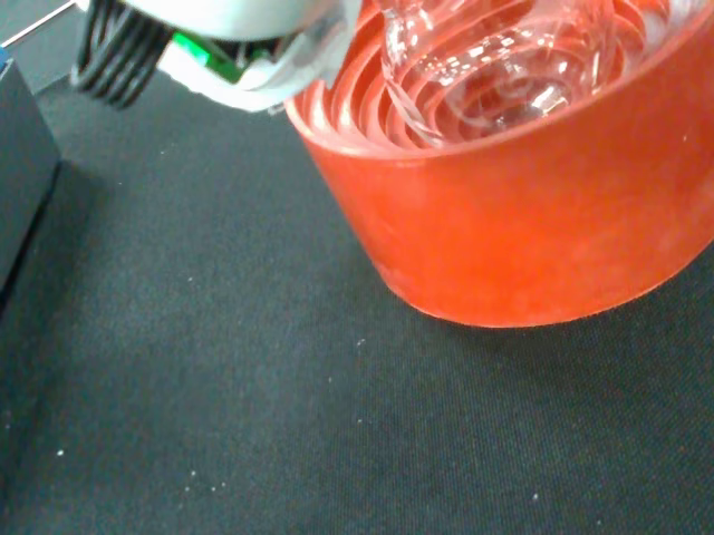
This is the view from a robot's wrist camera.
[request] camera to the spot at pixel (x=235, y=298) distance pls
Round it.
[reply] around 8 inches
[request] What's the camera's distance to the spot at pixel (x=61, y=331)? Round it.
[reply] around 9 inches
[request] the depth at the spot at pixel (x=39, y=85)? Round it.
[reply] around 16 inches
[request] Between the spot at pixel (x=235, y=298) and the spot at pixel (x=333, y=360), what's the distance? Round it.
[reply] around 2 inches
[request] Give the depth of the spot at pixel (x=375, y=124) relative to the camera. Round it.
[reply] around 6 inches
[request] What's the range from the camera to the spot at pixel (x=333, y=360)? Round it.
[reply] around 6 inches
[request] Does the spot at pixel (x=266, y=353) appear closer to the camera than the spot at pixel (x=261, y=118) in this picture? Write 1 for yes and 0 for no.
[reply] 1
